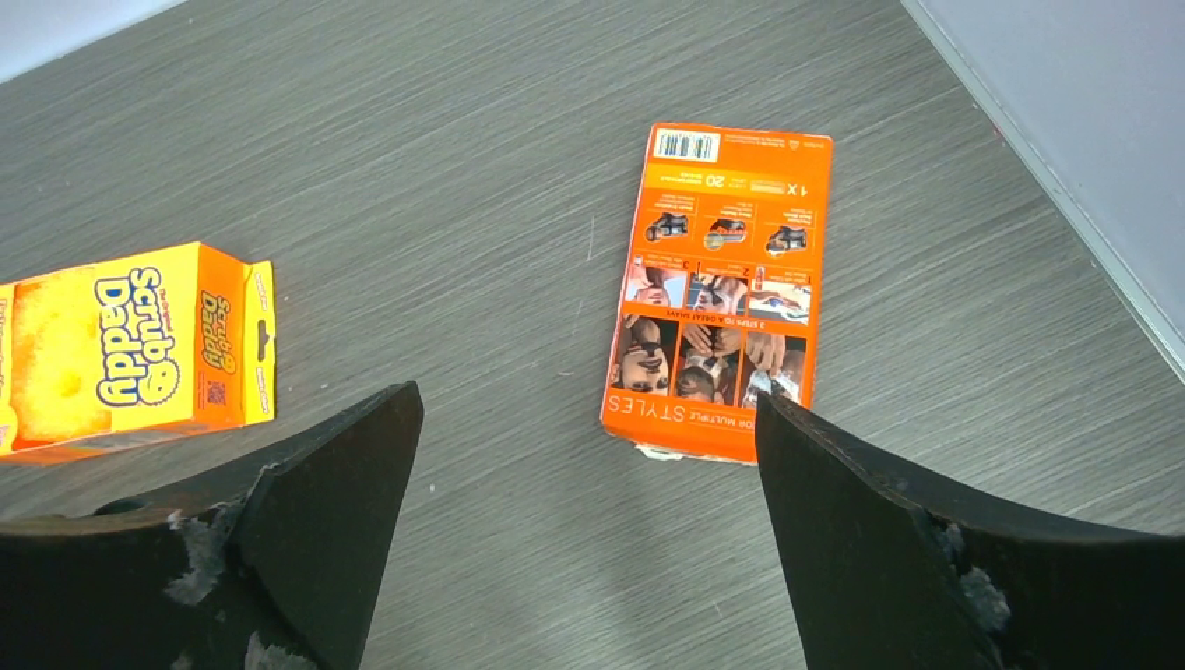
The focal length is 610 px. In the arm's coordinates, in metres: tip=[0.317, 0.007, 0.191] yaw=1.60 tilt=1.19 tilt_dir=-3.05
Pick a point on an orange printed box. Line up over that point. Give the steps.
Orange printed box: pixel (720, 295)
Going straight down, the gripper lands at: (644, 468)
Offset right in the picture ≈ 0.044 m
Offset up in the picture ≈ 0.086 m
Picture right, in the arm's axes = (cos(yaw), sin(yaw)) = (cos(1.60), sin(1.60)) = (-0.029, 1.000)
Picture up, in the arm's axes = (-sin(yaw), cos(yaw)) = (-1.000, -0.029)
Move = offset right × picture right + offset up × picture up = 0.044 × (-0.029, 1.000) + 0.086 × (-1.000, -0.029) = (-0.087, 0.042) m
Target = tip + move = (0.317, 0.007) + (-0.087, 0.042) = (0.230, 0.049) m
Length of the move = √((-0.087)² + 0.042²) = 0.097 m
Lined up already (within 0.02 m)? 0.097 ≥ 0.02, so no
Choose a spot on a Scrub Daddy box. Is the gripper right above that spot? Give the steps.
Scrub Daddy box: pixel (126, 349)
Going straight down, the gripper lands at: (644, 468)
Offset right in the picture ≈ -0.279 m
Offset up in the picture ≈ 0.062 m
Picture right, in the arm's axes = (cos(yaw), sin(yaw)) = (cos(1.60), sin(1.60)) = (-0.029, 1.000)
Picture up, in the arm's axes = (-sin(yaw), cos(yaw)) = (-1.000, -0.029)
Move = offset right × picture right + offset up × picture up = -0.279 × (-0.029, 1.000) + 0.062 × (-1.000, -0.029) = (-0.054, -0.281) m
Target = tip + move = (0.317, 0.007) + (-0.054, -0.281) = (0.263, -0.274) m
Length of the move = √((-0.054)² + (-0.281)²) = 0.286 m
Lined up (within 0.02 m)? 0.286 ≥ 0.02, so no
